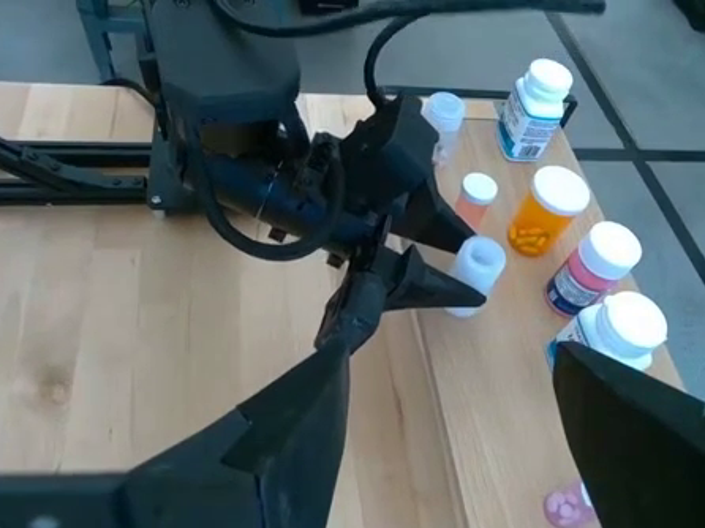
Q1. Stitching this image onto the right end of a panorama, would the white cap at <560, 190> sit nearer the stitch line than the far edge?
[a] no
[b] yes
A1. a

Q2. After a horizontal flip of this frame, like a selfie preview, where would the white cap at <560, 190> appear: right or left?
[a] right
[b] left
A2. b

